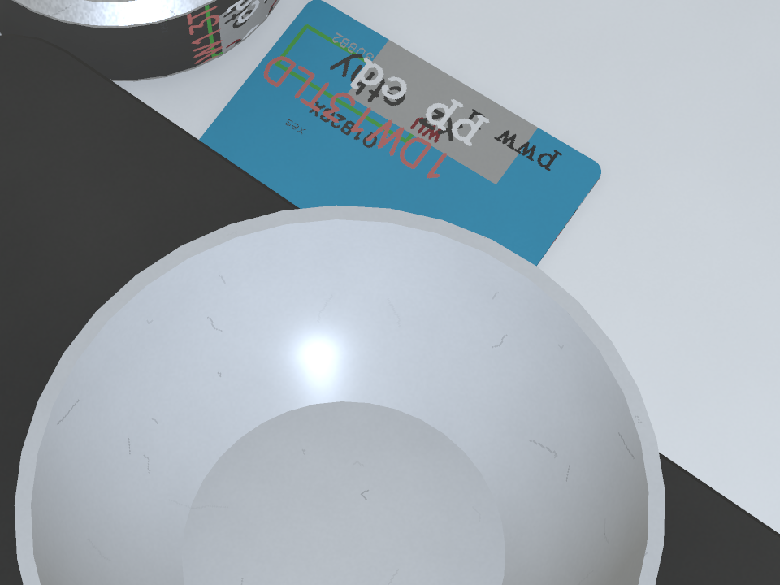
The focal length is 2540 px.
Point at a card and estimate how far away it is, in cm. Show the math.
Position in the image: (396, 137)
Edges: (254, 71), (551, 246)
Apparent size = √((551 - 254)² + (246 - 71)²) = 345 px
True size ≈ 8.6 cm
Distance from the camera = focal length × true size / apparent size = 2540 × 8.6 / 345 = 63.3 cm
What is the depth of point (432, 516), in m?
0.495
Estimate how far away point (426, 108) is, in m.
0.619
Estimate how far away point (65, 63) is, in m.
0.541
